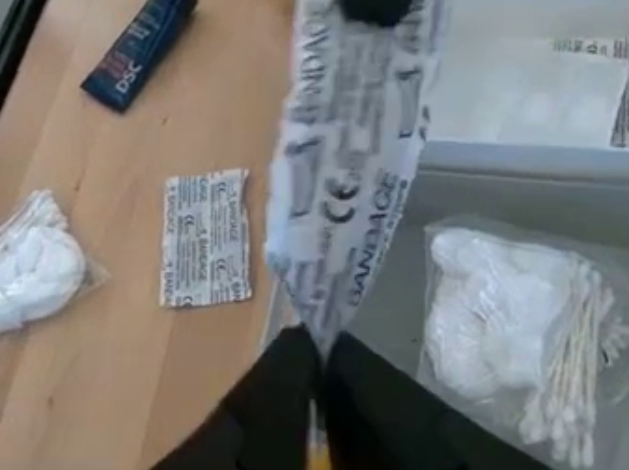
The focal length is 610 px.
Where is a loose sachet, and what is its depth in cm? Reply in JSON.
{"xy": [206, 239], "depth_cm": 37.7}
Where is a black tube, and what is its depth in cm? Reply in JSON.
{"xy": [140, 43], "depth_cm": 43.3}
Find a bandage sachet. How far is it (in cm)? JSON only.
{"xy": [344, 146], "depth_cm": 9.9}
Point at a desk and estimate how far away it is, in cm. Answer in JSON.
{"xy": [135, 372], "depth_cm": 35.3}
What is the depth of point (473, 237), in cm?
28.0
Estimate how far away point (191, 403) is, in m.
0.34
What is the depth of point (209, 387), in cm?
33.8
